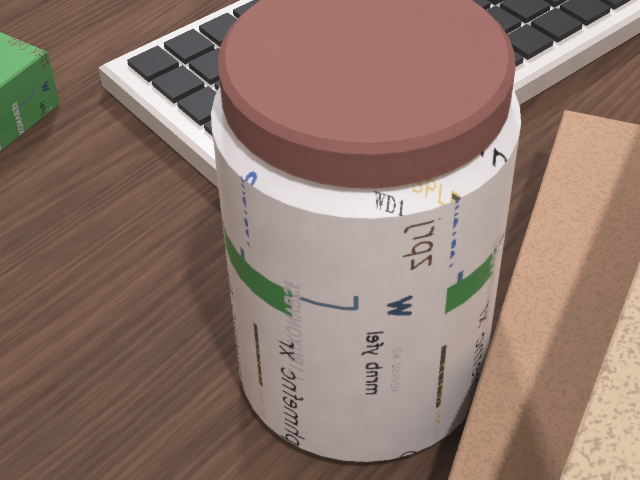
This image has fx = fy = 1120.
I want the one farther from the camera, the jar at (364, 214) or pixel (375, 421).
Pixel (375, 421).
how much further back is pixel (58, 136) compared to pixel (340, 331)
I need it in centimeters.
16.7cm.
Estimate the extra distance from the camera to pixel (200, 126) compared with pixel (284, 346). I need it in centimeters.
13.3cm.
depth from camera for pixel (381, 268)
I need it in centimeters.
28.9cm.
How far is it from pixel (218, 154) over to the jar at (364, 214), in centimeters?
4.6cm.
